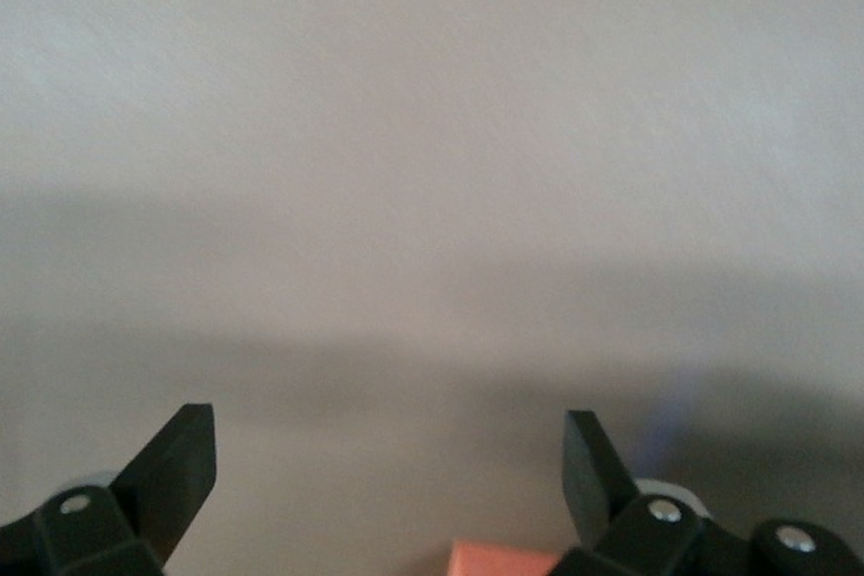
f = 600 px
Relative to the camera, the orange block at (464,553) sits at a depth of twenty-six centimetres.
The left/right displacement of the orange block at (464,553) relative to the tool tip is three centimetres right.
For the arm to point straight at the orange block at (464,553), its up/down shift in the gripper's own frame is ten centimetres down.
